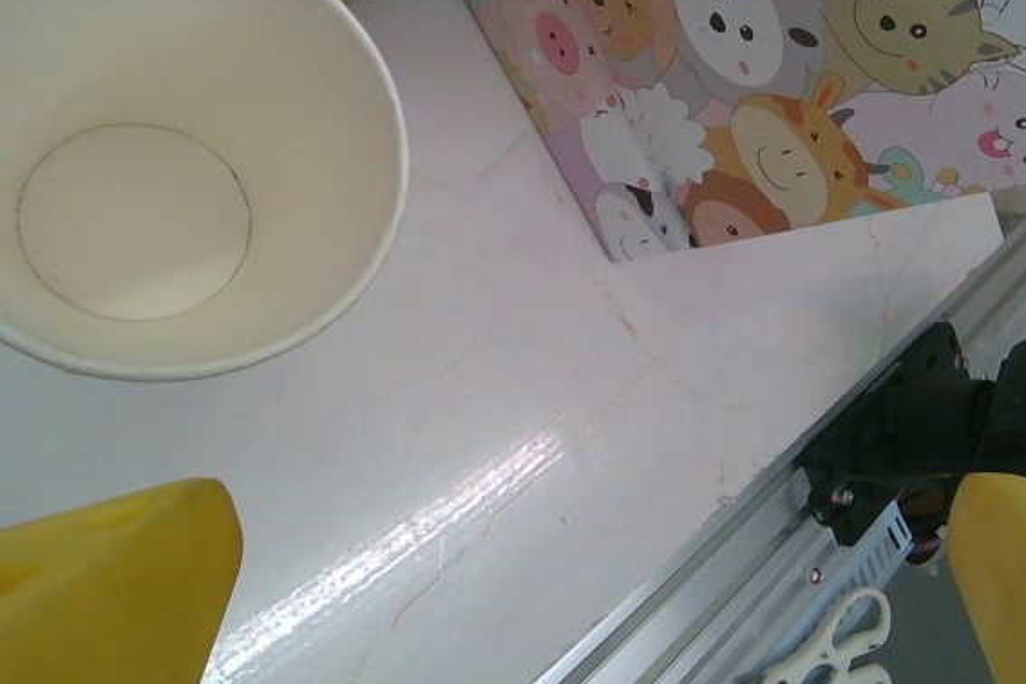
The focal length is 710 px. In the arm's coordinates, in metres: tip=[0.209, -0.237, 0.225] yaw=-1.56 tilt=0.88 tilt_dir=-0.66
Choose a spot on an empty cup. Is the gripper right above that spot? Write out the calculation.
Empty cup: at (165, 161)
Going straight down, the gripper lands at: (249, 437)
Offset right in the picture ≈ -0.040 m
Offset up in the picture ≈ 0.087 m
Picture right, in the arm's axes = (cos(yaw), sin(yaw)) = (cos(-1.56), sin(-1.56)) = (0.011, -1.000)
Picture up, in the arm's axes = (-sin(yaw), cos(yaw)) = (1.000, 0.011)
Move = offset right × picture right + offset up × picture up = -0.040 × (0.011, -1.000) + 0.087 × (1.000, 0.011) = (0.087, 0.041) m
New position = tip + move = (0.209, -0.237) + (0.087, 0.041) = (0.296, -0.196) m
Distance to move = √(0.087² + 0.041²) = 0.096 m
Lined up (within 0.02 m)? 0.096 ≥ 0.02, so no
